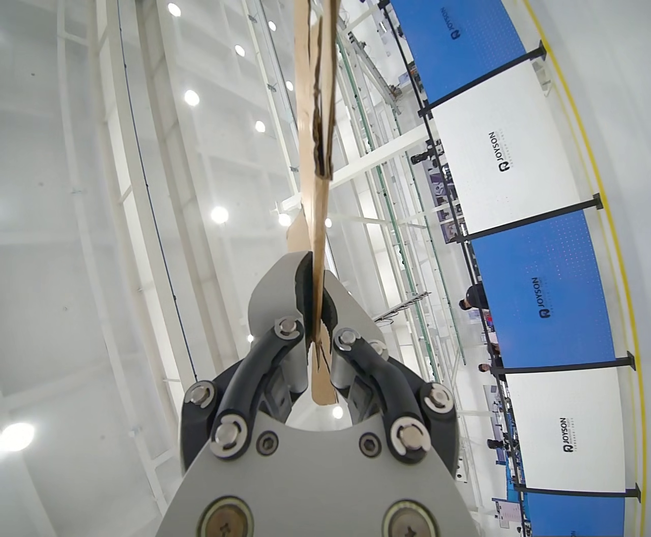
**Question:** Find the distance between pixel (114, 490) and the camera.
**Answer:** 264.2 cm

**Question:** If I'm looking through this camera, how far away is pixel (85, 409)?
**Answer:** 282.9 cm

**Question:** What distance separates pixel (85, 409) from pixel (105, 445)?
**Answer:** 51.5 cm

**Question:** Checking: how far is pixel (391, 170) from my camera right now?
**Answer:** 872.2 cm

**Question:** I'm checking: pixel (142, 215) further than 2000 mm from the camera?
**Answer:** yes

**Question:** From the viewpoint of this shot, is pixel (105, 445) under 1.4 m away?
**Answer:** no

